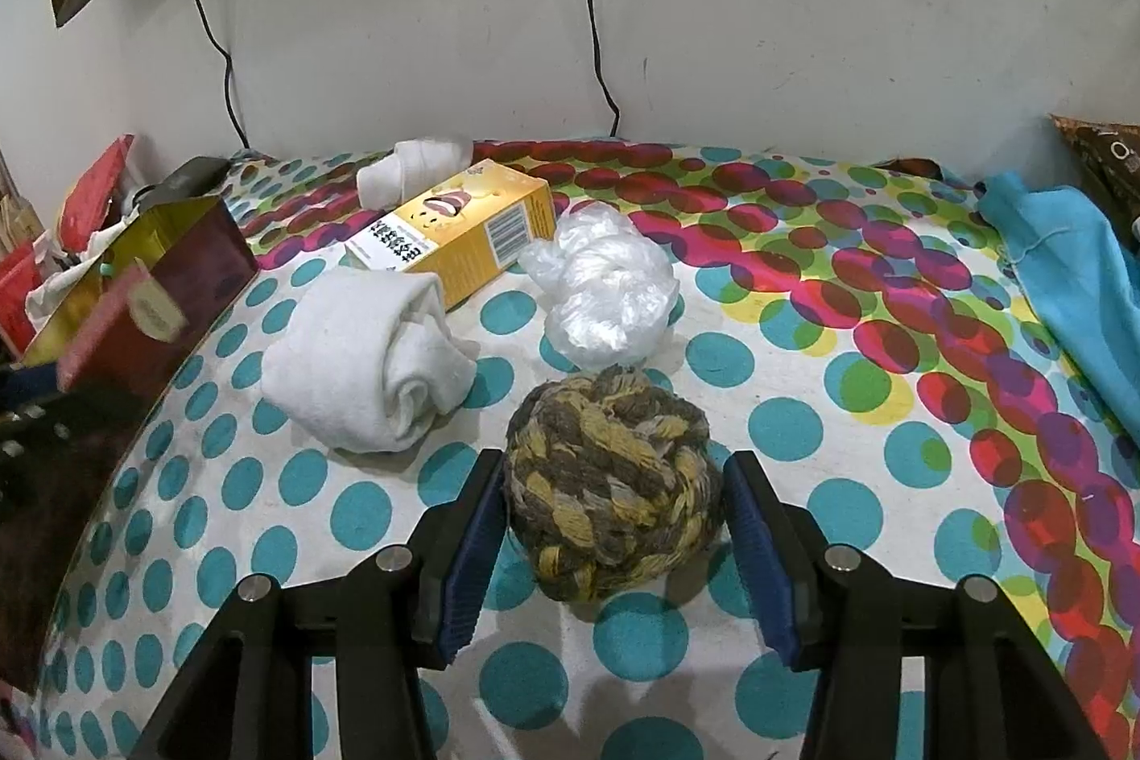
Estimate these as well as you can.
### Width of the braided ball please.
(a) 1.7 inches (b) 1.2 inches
a

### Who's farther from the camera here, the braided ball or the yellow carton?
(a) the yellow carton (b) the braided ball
a

